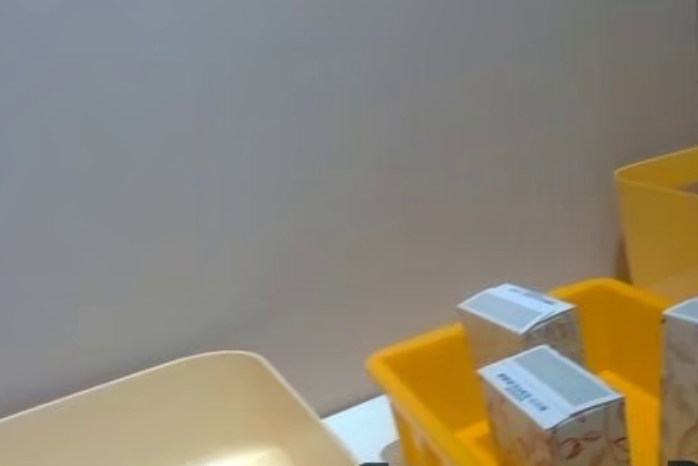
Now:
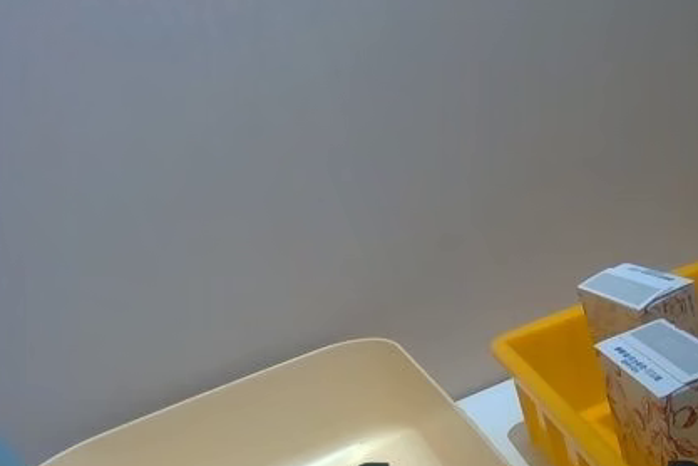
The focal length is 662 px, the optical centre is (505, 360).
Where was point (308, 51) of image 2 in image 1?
[168, 33]
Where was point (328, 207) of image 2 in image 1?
[187, 206]
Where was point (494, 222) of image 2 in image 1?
[371, 232]
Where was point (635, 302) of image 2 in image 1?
[517, 326]
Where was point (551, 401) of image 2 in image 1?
[428, 423]
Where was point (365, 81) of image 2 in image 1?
[233, 73]
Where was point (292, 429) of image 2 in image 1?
[137, 451]
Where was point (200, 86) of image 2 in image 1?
[31, 58]
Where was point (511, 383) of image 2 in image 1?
[382, 401]
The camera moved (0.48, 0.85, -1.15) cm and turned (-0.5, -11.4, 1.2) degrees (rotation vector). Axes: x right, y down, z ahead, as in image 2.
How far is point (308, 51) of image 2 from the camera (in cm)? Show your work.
In image 1: (168, 33)
Lens distortion: small
Without the rotation = (168, 33) rotated by (0.5, 11.4, -1.2) degrees = (313, 56)
Shift in x = 313 - 308 = 5 px, too small to triangulate
Depth by eye ~ 40.5 cm
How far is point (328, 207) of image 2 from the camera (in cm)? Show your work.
In image 1: (187, 206)
Lens distortion: small
Without the rotation = (187, 206) rotated by (0.5, 11.4, -1.2) degrees = (333, 216)
Shift in y = 216 - 207 = 9 px, too small to triangulate
Depth by eye ~ 43.9 cm
